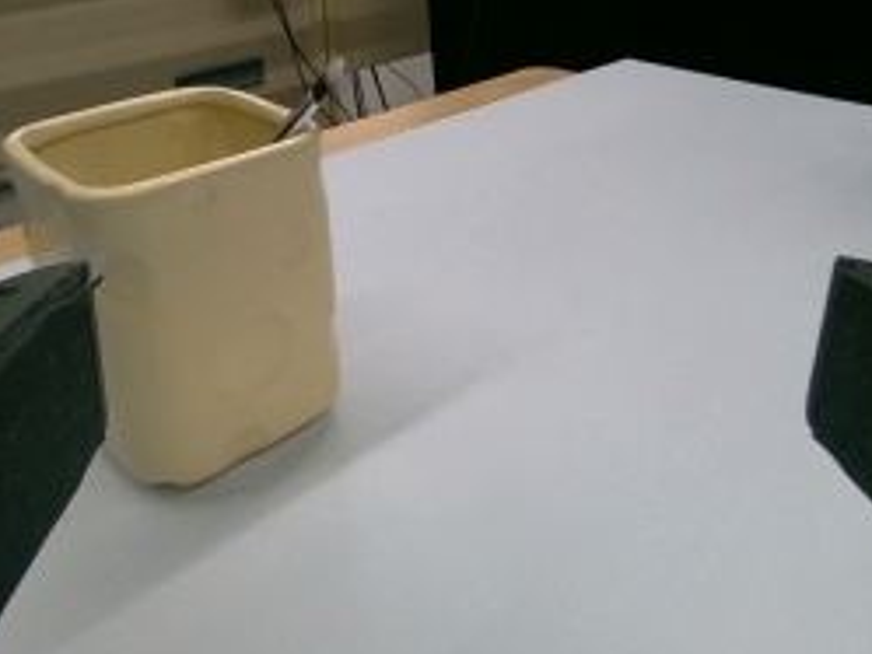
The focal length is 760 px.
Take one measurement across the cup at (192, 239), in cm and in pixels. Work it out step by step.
Physical size ≈ 13.1 cm
Opposite edges: (156, 91), (246, 454)
Apparent size = √((246 - 156)² + (454 - 91)²) = 374 px
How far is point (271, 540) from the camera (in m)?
0.230
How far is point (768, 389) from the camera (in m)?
0.281
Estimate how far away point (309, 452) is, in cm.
26.3
